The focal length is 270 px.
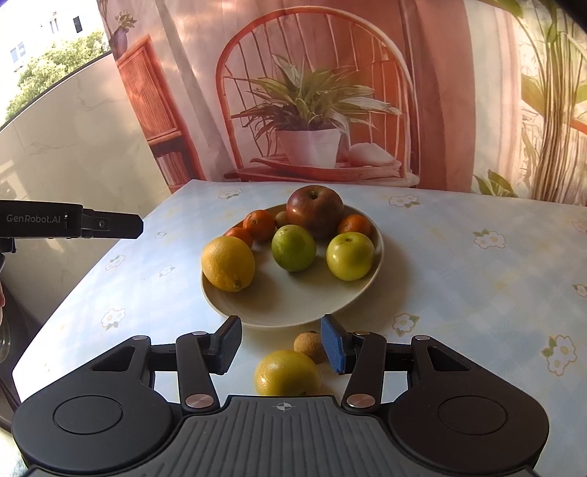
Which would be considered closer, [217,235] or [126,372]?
[126,372]

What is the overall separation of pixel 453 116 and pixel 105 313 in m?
0.635

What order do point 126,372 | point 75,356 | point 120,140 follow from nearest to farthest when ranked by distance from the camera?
point 126,372, point 75,356, point 120,140

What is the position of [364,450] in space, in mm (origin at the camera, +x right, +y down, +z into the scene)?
(16, 37, 41)

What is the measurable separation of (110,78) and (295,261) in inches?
38.07

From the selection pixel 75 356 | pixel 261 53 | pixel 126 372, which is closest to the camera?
pixel 126 372

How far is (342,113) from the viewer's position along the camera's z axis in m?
0.442

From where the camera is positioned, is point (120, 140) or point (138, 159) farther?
point (138, 159)

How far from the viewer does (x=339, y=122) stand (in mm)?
458

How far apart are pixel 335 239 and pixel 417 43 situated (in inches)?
14.37

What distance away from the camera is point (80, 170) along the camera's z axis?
2.598 feet

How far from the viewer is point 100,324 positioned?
309 millimetres

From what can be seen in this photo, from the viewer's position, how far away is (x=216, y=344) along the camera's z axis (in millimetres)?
99

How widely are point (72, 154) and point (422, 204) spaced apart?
109.0 cm

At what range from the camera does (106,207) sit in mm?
917

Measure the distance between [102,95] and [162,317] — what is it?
899mm

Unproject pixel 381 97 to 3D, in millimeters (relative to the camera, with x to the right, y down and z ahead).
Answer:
(173, -273, 391)

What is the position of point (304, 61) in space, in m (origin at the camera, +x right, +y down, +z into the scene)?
(0.043, -0.348, 0.400)

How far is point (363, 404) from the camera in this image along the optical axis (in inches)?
2.21

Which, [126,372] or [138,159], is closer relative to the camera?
[126,372]

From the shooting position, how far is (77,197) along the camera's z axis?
2.732 feet

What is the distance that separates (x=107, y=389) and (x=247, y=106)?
1.913ft

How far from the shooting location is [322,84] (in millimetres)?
416
